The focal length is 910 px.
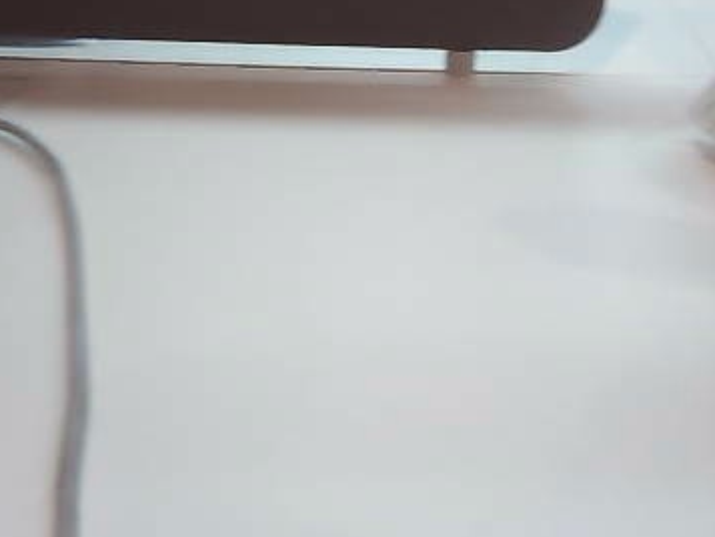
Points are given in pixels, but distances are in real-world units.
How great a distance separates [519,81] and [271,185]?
25.0cm

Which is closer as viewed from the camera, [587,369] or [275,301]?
[587,369]

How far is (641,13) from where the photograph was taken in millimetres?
847

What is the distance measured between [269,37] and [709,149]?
32.9 cm

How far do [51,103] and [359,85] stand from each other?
222 mm

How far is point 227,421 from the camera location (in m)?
0.353

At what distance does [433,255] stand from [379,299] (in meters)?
0.050

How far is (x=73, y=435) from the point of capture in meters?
0.345

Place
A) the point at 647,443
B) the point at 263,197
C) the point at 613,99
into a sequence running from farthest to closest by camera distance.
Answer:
the point at 613,99 → the point at 263,197 → the point at 647,443

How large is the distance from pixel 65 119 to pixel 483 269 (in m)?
0.329

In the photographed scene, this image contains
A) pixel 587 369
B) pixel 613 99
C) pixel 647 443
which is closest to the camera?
pixel 647 443

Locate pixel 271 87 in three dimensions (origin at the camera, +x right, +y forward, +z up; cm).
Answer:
(-6.4, 67.7, 13.5)

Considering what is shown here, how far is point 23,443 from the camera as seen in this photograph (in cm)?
34.2

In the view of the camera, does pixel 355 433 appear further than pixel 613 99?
No

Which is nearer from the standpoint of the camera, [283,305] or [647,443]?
[647,443]

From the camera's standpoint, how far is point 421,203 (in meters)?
0.512

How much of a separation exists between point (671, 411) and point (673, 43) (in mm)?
508

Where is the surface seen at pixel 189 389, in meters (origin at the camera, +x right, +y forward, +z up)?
(-0.067, 0.369, -0.049)

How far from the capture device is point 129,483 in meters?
0.324

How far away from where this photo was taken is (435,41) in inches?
26.62

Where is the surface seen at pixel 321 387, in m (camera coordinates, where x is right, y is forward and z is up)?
(-0.015, 0.369, -0.048)

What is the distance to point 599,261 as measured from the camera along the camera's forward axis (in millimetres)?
455

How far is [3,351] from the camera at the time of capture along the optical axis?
39.3cm
